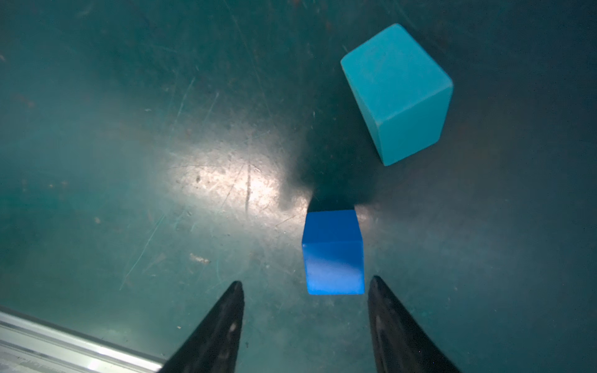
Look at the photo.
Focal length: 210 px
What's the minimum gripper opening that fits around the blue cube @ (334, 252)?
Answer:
3.0 centimetres
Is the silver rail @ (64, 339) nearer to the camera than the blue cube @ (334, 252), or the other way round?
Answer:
The blue cube
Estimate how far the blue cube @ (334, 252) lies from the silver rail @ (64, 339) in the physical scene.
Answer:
28.2 centimetres
